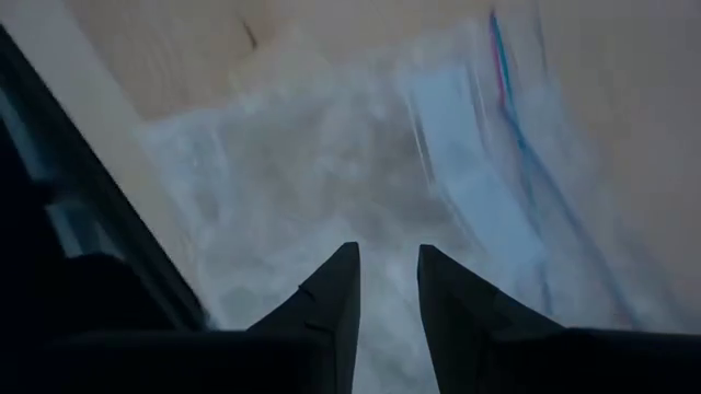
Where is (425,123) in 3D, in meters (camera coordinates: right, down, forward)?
(0.028, -0.030, 0.143)

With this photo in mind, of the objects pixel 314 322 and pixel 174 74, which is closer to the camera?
pixel 314 322

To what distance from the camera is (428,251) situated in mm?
96

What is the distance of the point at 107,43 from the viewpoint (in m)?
0.156

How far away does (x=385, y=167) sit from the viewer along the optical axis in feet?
0.487

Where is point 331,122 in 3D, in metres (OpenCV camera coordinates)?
(-0.010, -0.032, 0.148)

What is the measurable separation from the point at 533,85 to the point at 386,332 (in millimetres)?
122

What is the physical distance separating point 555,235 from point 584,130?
0.044 metres

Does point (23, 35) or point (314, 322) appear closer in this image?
point (314, 322)

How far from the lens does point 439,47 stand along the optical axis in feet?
0.455

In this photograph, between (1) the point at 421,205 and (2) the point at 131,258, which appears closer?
(1) the point at 421,205

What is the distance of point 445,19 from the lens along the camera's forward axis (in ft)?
0.452

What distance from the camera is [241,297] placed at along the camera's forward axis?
16.9 cm

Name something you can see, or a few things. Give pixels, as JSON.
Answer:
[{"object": "clear plastic bag", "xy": [328, 174]}]

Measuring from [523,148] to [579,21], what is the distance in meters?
0.051

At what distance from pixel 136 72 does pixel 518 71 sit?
6.39 inches

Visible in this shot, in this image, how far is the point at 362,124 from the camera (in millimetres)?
147

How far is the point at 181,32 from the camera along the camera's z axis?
5.94 inches
